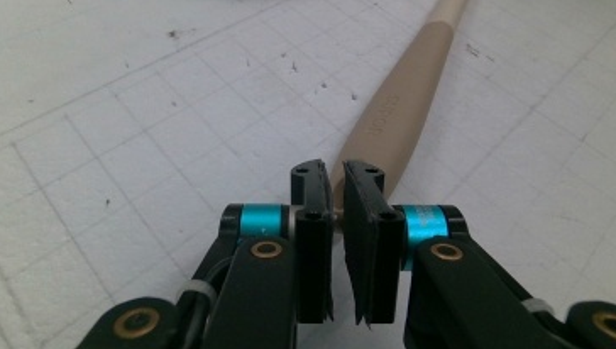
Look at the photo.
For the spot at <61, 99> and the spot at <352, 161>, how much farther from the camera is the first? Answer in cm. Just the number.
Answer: 4.1
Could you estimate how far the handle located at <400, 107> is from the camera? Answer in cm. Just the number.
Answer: 14.2
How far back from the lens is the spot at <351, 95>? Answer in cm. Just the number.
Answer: 16.0
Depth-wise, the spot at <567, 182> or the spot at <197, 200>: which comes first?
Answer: spot at <197, 200>
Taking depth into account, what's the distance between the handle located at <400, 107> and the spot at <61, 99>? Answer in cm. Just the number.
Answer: 13.3
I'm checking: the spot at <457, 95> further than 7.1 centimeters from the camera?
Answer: Yes
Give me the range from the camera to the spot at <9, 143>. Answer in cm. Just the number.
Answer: 12.9
